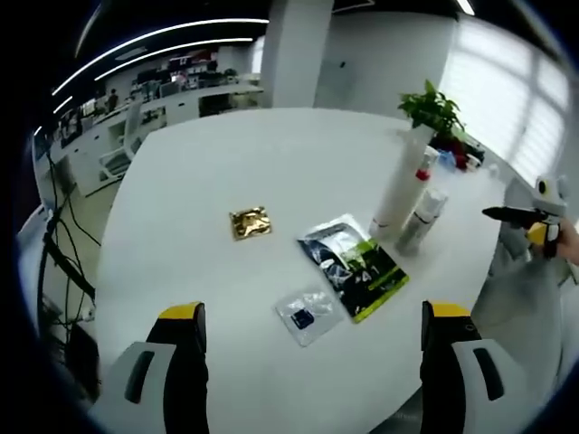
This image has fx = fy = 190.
Q1. Is the distance from the camera to the gold sachet at pixel (x=251, y=221) greater than the distance to the tall white bottle at pixel (x=399, y=185)?
[A] No
[B] Yes
A1. [B]

Q2. Does the short white bottle at pixel (x=422, y=217) appear deeper in the image than the surface at (x=166, y=143)?
[A] No
[B] Yes
A2. [A]

Q3. How much extra depth does the potted plant at pixel (x=434, y=113) have over the surface at (x=303, y=155)?
[A] 0.05 meters
[B] 0.18 meters
[C] 0.09 meters
[D] 0.35 meters
A3. [B]

Q4. From the camera, how far is the dark-and-green pouch at pixel (x=353, y=266)?
[A] 0.50 meters
[B] 0.27 meters
[C] 0.14 meters
A4. [B]

Q5. How far does the surface at (x=360, y=86) lie from the point of view of this shot?
[A] 4.10 meters
[B] 2.30 meters
A5. [B]

Q6. Estimate how far the white table at pixel (x=271, y=172) lies from the tall white bottle at pixel (x=399, y=185) in the physical scene.
[A] 0.99 meters
[B] 0.29 meters
[C] 0.53 meters
A6. [B]

Q7. Distance of the white table at pixel (x=271, y=172) from the lens?
[A] 1.71 meters
[B] 0.43 meters
[C] 0.85 meters
A7. [B]

Q8. Kindly provide the distance between the short white bottle at pixel (x=422, y=217) and the surface at (x=166, y=143).
[A] 3.23 meters
[B] 0.80 meters
[C] 6.48 meters
[D] 1.61 meters
A8. [B]

